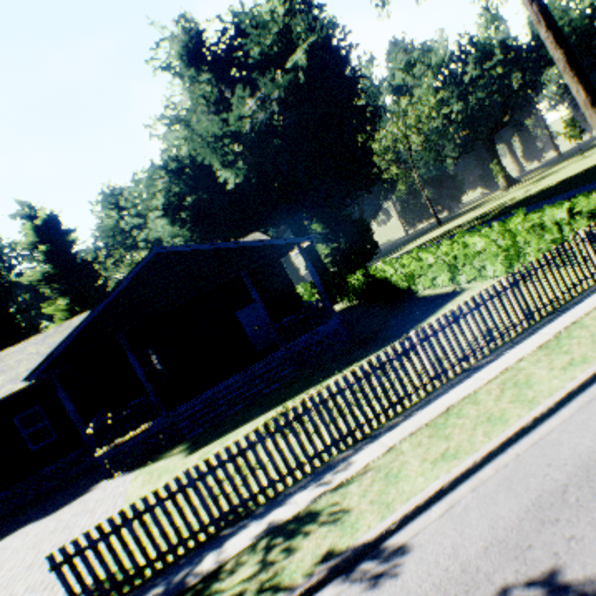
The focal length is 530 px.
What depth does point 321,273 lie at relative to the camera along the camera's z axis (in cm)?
4325

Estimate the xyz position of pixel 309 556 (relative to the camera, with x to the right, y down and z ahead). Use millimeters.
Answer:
(209, 3369, 7123)

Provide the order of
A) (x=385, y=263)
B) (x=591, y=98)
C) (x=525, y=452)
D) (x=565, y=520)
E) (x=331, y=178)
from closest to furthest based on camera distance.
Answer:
(x=565, y=520) → (x=525, y=452) → (x=591, y=98) → (x=385, y=263) → (x=331, y=178)

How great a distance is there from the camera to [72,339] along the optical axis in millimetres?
19684

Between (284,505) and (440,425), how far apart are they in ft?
9.68

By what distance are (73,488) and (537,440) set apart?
803 inches

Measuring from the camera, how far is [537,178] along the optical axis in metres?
70.1

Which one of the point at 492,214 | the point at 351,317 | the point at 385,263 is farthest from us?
the point at 492,214

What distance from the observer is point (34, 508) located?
2297cm

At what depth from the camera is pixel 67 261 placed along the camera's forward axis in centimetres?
6161

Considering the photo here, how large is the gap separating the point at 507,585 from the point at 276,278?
22423 mm

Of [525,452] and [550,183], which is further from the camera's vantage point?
[550,183]

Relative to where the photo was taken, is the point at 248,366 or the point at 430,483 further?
the point at 248,366

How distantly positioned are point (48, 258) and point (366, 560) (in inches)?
2364

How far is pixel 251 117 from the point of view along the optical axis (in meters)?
33.2

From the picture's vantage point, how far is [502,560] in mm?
5155

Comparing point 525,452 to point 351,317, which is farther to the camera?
point 351,317

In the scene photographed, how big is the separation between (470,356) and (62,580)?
8.27m

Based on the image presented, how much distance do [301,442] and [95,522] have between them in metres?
8.34

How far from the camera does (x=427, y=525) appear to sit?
6.47 meters

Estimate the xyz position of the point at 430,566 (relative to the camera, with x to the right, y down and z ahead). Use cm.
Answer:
(147, 290, 571)

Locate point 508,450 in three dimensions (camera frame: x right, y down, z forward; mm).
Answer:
(2915, 2088, 7019)

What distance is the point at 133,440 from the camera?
805 inches
